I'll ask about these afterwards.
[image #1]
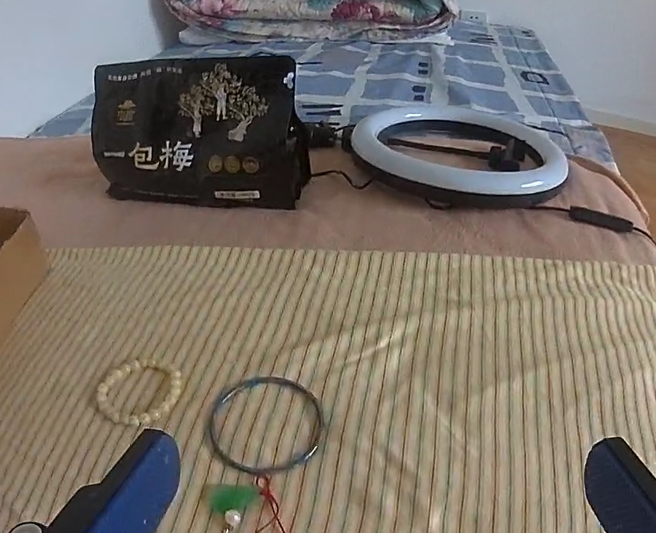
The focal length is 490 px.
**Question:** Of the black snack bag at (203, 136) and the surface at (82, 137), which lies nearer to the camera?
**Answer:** the black snack bag at (203, 136)

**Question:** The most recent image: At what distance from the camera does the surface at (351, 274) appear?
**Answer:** 39.2 cm

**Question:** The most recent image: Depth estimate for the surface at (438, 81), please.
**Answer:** 84.1 cm

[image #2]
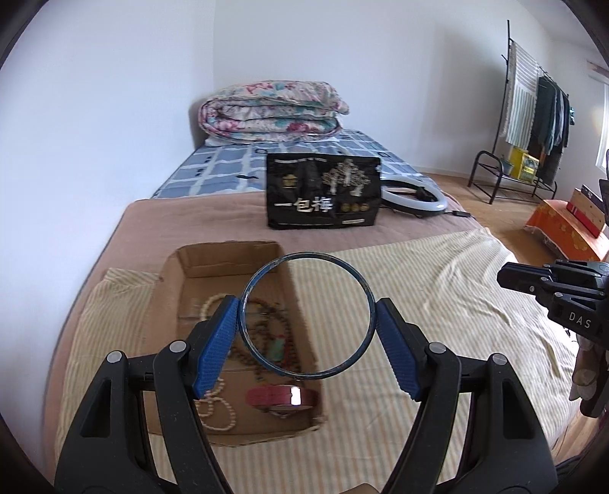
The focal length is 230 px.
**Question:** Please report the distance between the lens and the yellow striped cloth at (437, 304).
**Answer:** 32.4 cm

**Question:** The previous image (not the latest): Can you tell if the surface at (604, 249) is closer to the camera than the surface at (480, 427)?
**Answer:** no

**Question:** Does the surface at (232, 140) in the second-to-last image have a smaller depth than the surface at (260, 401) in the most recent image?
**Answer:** no

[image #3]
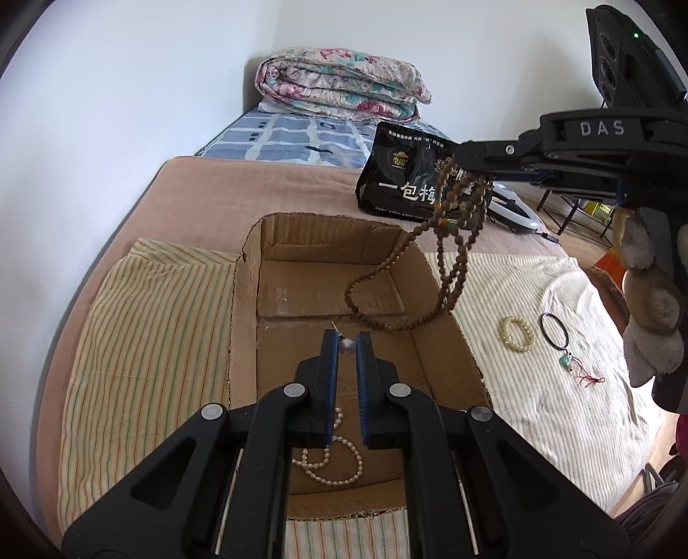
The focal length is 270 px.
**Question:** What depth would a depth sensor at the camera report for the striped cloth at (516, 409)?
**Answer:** 21.3 cm

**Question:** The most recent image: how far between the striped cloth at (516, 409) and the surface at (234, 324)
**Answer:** 28.6 cm

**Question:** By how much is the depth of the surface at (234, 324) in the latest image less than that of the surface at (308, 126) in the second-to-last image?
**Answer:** 91.2 cm

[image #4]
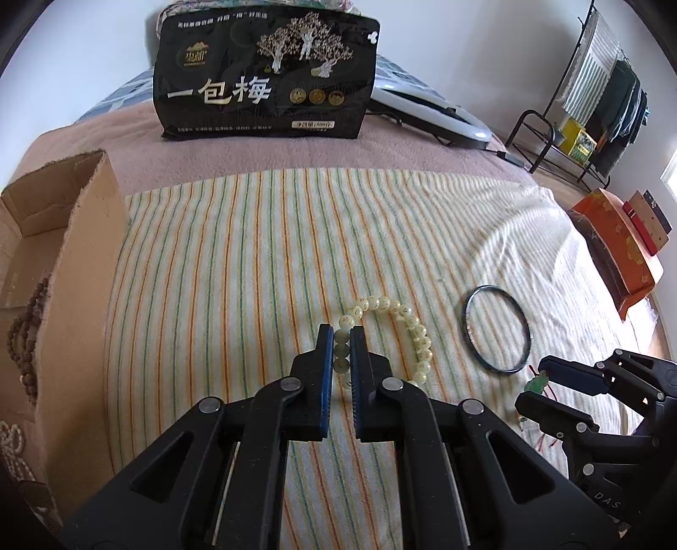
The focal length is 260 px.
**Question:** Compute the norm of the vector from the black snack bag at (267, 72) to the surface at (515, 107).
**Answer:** 211.4 cm

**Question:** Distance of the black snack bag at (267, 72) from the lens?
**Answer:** 20.1 cm

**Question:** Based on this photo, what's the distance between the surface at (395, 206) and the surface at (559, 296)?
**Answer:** 19.2 cm

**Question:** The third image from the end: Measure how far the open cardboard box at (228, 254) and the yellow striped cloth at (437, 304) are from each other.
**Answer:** 33.6 cm

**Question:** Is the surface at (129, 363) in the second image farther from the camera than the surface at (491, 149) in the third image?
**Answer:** no

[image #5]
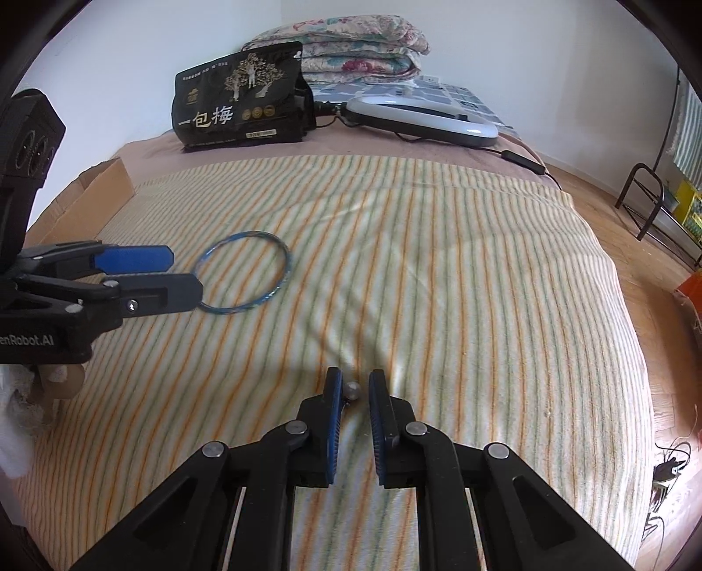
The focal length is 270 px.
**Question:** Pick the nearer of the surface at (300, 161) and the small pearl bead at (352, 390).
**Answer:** the small pearl bead at (352, 390)

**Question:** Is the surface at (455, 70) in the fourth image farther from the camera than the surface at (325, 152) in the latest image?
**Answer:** yes

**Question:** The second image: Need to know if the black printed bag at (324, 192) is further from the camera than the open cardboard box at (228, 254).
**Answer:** yes

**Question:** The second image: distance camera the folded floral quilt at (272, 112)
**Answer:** 101.1 cm

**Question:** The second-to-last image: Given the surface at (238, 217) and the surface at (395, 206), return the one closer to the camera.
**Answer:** the surface at (238, 217)

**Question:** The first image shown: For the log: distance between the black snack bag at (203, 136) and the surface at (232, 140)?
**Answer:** 3.4 cm

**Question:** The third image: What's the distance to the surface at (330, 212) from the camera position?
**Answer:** 40.6 cm

